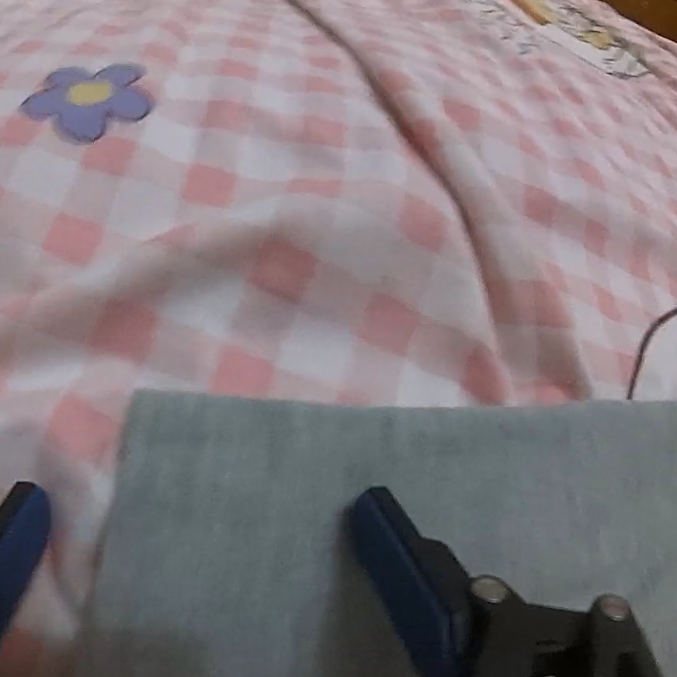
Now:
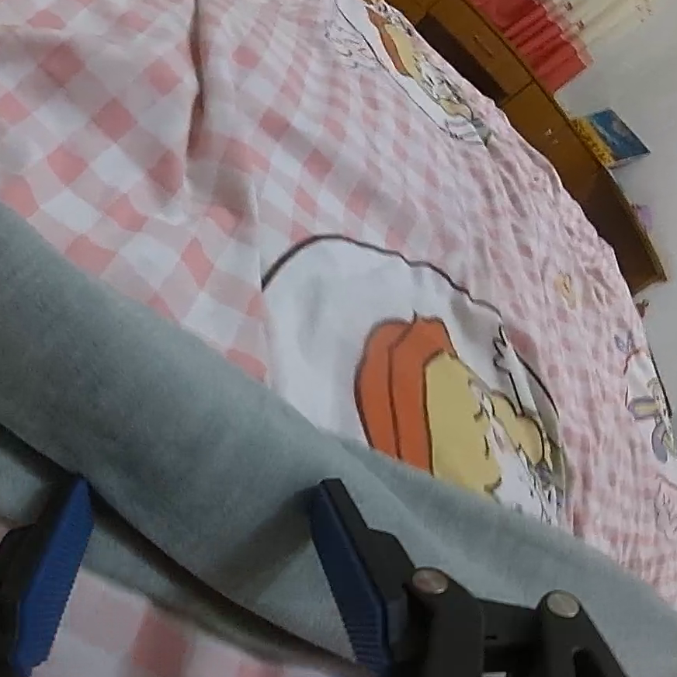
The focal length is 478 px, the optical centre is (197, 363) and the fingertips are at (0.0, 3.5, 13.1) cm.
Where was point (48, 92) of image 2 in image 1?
[281, 317]
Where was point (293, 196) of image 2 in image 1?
[597, 307]
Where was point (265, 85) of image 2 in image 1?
[504, 149]
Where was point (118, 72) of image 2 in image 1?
[366, 247]
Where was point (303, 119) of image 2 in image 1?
[560, 180]
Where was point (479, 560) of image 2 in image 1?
out of view
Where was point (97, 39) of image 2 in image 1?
[305, 195]
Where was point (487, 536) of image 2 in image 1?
out of view
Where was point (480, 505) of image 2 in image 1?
out of view
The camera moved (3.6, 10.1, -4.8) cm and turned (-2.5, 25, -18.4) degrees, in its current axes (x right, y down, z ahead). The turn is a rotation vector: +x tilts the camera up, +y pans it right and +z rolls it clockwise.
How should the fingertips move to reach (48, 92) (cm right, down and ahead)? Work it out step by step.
Same point in image 1: (281, 317)
Lens distortion: too large to triangulate
Depth ≈ 18.1 cm
Right of the camera ≈ -6.7 cm
Down from the camera ≈ -12.1 cm
Offset = (right, down, depth) - fingertips = (-6.7, -12.1, 18.1) - (0.0, 3.5, 13.1) = (-6.7, -15.6, 5.0) cm
Is that point where the fingertips would close? no
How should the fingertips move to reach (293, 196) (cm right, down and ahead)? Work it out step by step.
Same point in image 1: (597, 307)
Lens distortion: too large to triangulate
Depth ≈ 24.2 cm
Right of the camera ≈ 5.1 cm
Down from the camera ≈ -8.9 cm
Offset = (right, down, depth) - fingertips = (5.1, -8.9, 24.2) - (0.0, 3.5, 13.1) = (5.1, -12.4, 11.1) cm
Is that point where the fingertips would close? no
